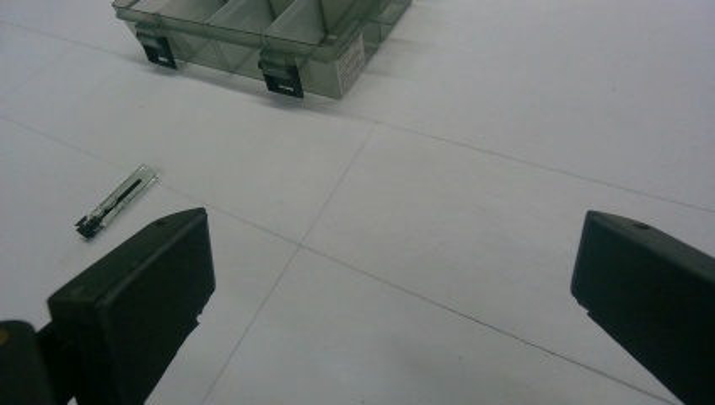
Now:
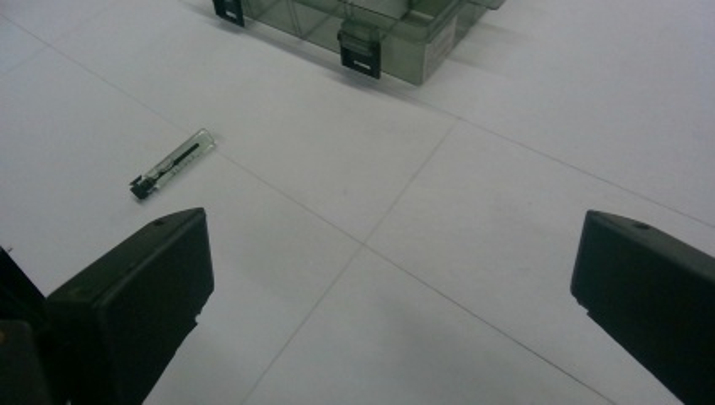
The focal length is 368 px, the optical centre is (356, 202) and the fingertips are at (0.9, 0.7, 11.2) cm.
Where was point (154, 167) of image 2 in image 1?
[98, 206]
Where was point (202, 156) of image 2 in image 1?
[145, 190]
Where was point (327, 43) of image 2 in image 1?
[255, 73]
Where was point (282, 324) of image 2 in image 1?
[231, 329]
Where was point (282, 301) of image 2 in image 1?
[230, 308]
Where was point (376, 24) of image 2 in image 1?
[291, 50]
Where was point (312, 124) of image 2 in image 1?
[246, 146]
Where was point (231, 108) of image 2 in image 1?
[170, 143]
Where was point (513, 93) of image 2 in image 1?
[423, 94]
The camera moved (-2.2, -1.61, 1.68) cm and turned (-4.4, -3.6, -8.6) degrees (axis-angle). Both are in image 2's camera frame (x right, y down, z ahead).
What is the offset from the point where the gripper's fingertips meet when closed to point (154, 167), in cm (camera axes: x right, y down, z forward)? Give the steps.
Same point in image 1: (98, 206)
Lens distortion: small
Without the rotation = (98, 206) rotated by (4.4, 3.6, 8.6) degrees = (134, 143)
Shift in y = 143 - 167 = -24 px
Pixels from centre = 143 - 202 = -59 px
Depth = (focal length * move down - pixels from centre * move ahead) / shift = (368 * (-1.61) - (-59) * 1.68) / (-24) = (-592.48 - (-99.12)) / (-24) = -493.36 / (-24) = 20.6 cm
Right of the camera ≈ -11.5 cm
Down from the camera ≈ -1.9 cm
Offset = (right, down, depth) - fingertips = (-11.5, -1.9, 20.6) - (0.9, 0.7, 11.2) = (-12.4, -2.6, 9.4) cm
Is that point where the fingertips would close? no
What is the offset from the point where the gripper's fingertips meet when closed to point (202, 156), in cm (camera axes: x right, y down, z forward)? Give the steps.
Same point in image 1: (145, 190)
Lens distortion: small
Without the rotation = (145, 190) rotated by (4.4, 3.6, 8.6) degrees = (179, 133)
Shift in x = 179 - 202 = -23 px
Pixels from centre = 179 - 356 = -177 px
Depth = (focal length * move right - pixels from centre * move ahead) / shift = (368 * (-2.2) - (-177) * 1.68) / (-23) = (-809.6 - (-297.36)) / (-23) = -512.24 / (-23) = 22.3 cm
Right of the camera = (x - centre x) * depth / focal length = (202 - 356) * 22.3 / 368 = -9.3 cm
Down from the camera = (y - centre y) * depth / focal length = (156 - 202) * 22.3 / 368 = -2.8 cm
Offset = (right, down, depth) - fingertips = (-9.3, -2.8, 22.3) - (0.9, 0.7, 11.2) = (-10.2, -3.5, 11.1) cm
Is that point where the fingertips would close? no
